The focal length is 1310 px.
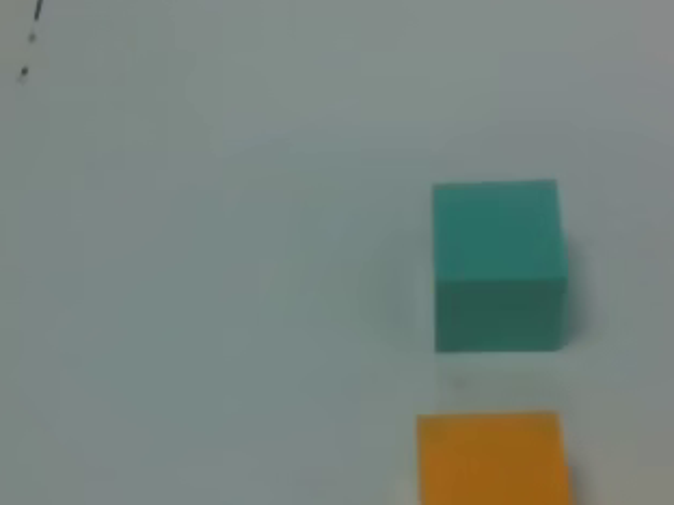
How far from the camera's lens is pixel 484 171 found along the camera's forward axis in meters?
0.472

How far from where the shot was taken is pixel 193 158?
18.99 inches

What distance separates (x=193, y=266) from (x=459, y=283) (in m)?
0.100

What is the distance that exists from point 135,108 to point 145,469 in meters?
0.159

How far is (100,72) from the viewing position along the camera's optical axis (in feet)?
1.686

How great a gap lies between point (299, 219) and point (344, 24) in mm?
102

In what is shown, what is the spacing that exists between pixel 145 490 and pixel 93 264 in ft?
0.307

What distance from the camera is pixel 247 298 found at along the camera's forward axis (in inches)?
17.32

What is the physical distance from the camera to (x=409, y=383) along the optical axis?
416 mm

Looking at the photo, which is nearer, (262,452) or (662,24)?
(262,452)

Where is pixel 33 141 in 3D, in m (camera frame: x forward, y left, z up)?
(0.492, 0.115, 0.042)

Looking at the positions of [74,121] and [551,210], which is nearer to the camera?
[551,210]

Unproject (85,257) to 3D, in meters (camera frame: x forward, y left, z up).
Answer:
(0.454, 0.088, -0.002)

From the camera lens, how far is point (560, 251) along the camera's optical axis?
400 millimetres

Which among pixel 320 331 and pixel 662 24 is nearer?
pixel 320 331

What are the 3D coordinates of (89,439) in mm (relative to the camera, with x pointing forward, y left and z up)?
(407, 77, -59)

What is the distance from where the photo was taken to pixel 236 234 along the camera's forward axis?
0.458 m

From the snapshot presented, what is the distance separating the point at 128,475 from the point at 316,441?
2.31 inches

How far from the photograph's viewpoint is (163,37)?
20.66 inches

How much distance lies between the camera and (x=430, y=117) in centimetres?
49.0

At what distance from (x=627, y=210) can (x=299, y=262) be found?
112 mm
